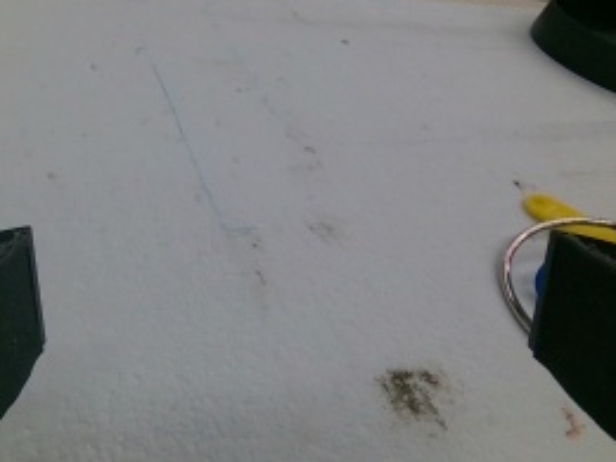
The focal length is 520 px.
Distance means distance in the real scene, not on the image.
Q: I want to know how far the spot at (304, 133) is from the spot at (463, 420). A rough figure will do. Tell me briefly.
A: 15 cm or so.
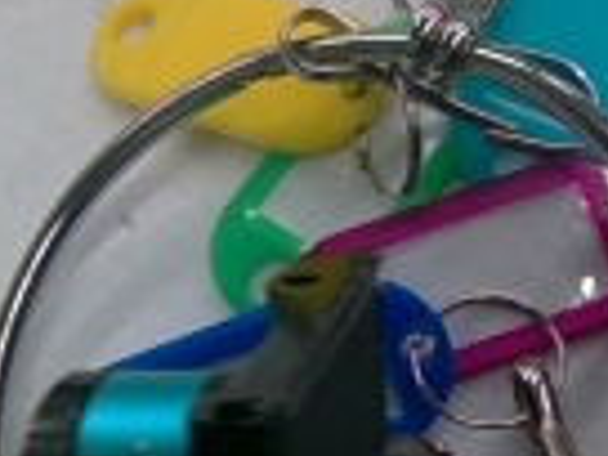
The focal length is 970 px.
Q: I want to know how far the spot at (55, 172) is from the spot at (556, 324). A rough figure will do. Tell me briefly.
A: 7 cm or so.
